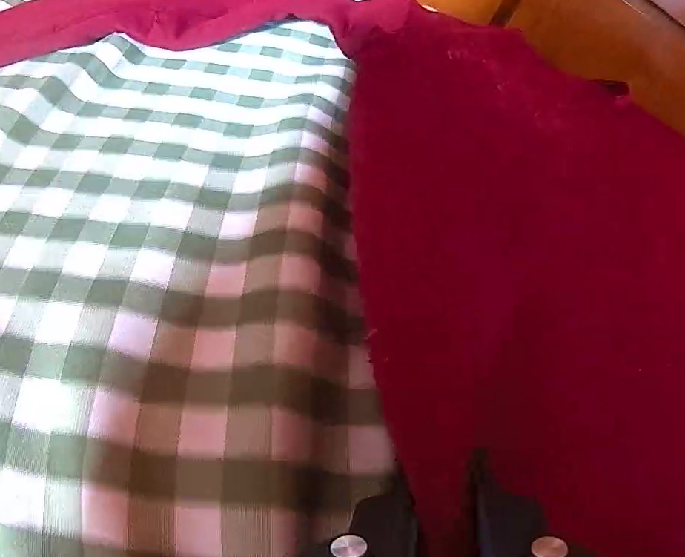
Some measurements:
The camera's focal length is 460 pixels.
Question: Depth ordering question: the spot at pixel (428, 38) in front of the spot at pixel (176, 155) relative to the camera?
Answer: no

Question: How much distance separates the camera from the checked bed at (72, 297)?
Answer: 146mm

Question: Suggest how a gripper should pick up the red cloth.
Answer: Pinch its edge and lift gently

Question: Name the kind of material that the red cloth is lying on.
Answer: Checked fabric

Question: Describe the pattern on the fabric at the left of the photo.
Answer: Green and white checks

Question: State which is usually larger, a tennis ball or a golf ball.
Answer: A tennis ball

